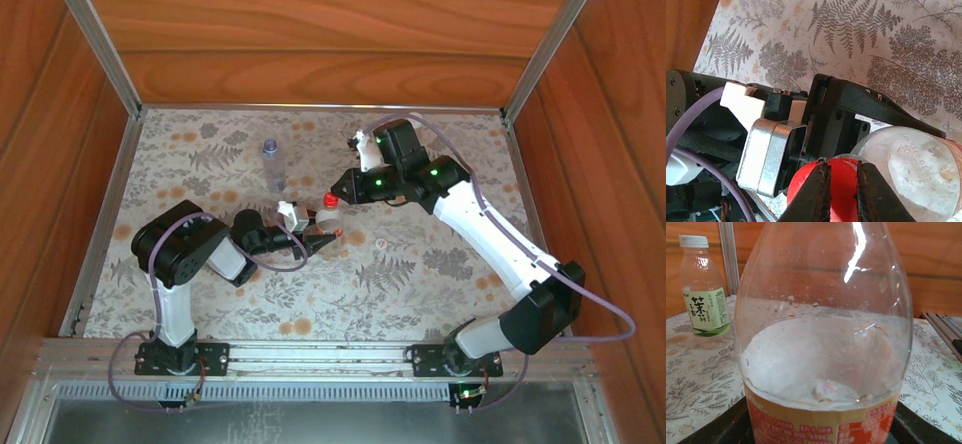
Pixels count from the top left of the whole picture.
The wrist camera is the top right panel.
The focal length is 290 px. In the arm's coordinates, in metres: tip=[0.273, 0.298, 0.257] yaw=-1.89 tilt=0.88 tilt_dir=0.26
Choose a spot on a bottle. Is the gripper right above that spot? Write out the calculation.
Bottle: pixel (924, 175)
Going straight down, the gripper lands at: (848, 177)
Gap right in the image: about 0.003 m
Gap up in the image: about -0.006 m
Image right, in the arm's axes = (cos(yaw), sin(yaw)) = (cos(-1.89), sin(-1.89)) = (-0.314, -0.949)
Image up, in the arm's axes = (-sin(yaw), cos(yaw)) = (0.949, -0.314)
Move = gap right * image right + gap up * image up = 0.003 * (-0.314, -0.949) + (-0.006) * (0.949, -0.314) = (-0.007, -0.001) m
Target = tip + move = (0.273, 0.298) + (-0.007, -0.001) = (0.266, 0.297) m
Distance to move = sqrt((-0.007)^2 + (-0.001)^2) = 0.007 m
Lined up (within 0.02 m)? 0.007 < 0.02, so yes
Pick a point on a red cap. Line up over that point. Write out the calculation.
Red cap: pixel (843, 200)
Going straight down, the gripper lands at: (848, 177)
Gap right in the image: about -0.002 m
Gap up in the image: about -0.008 m
Image right, in the arm's axes = (cos(yaw), sin(yaw)) = (cos(-1.89), sin(-1.89)) = (-0.314, -0.949)
Image up, in the arm's axes = (-sin(yaw), cos(yaw)) = (0.949, -0.314)
Move = gap right * image right + gap up * image up = -0.002 * (-0.314, -0.949) + (-0.008) * (0.949, -0.314) = (-0.007, 0.004) m
Target = tip + move = (0.273, 0.298) + (-0.007, 0.004) = (0.266, 0.302) m
Distance to move = sqrt((-0.007)^2 + 0.004^2) = 0.008 m
Lined up before moving (within 0.02 m)? 0.008 < 0.02, so yes
